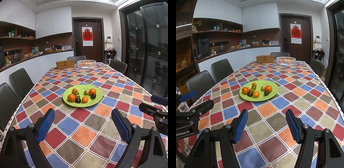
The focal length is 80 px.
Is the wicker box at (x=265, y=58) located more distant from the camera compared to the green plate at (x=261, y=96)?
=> Yes.
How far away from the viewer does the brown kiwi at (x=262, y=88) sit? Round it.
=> 45 centimetres.
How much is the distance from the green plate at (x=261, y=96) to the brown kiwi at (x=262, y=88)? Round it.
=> 6 centimetres.
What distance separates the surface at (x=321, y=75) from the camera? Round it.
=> 56 centimetres.
